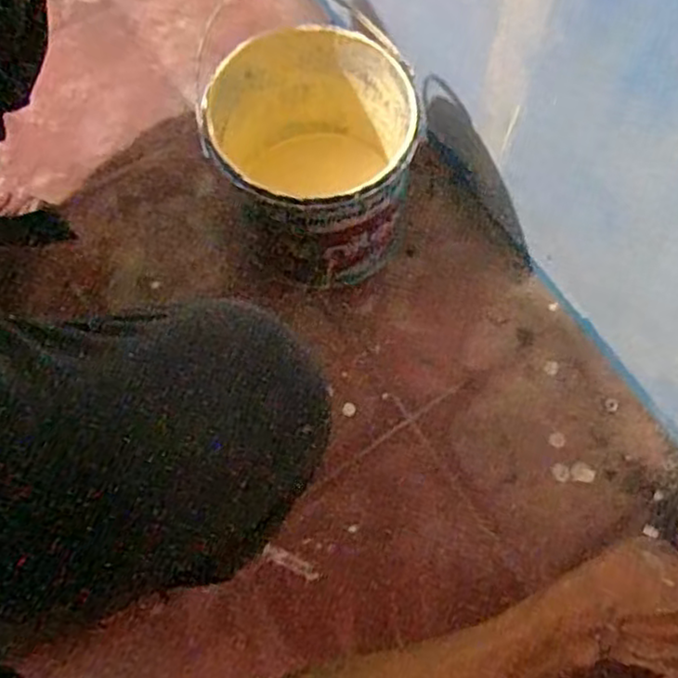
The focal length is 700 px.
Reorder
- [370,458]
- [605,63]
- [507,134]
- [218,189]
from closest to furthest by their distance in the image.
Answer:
[605,63] < [507,134] < [370,458] < [218,189]

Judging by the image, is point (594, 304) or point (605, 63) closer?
point (605, 63)

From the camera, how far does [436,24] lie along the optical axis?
57.6cm

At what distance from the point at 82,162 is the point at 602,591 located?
617 millimetres

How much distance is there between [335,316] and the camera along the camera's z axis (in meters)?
0.680

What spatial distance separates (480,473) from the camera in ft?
2.102

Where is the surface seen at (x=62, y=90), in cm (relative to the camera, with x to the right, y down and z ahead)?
(-28.8, -26.1, 74.4)

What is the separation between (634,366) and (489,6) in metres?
0.344

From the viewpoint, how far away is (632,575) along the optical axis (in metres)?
0.442

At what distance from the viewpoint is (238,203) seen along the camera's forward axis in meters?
0.711

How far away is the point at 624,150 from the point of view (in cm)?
45.8

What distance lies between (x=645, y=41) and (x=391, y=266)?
0.348 m

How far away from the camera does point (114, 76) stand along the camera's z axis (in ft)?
2.453

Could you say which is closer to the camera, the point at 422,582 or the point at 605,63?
the point at 605,63

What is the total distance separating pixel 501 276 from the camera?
0.682 metres

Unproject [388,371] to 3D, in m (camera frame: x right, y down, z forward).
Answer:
(0.049, 0.030, 0.672)

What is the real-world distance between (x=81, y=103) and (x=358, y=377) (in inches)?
16.18

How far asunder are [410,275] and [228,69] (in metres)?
0.254

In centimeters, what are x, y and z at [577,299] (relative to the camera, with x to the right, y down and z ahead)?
(22.6, -3.7, 64.4)

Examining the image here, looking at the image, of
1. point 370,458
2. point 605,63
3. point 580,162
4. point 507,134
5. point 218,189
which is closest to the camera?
point 605,63

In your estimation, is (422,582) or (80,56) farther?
(80,56)

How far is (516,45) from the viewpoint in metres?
0.497

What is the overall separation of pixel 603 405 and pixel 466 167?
10.55 inches
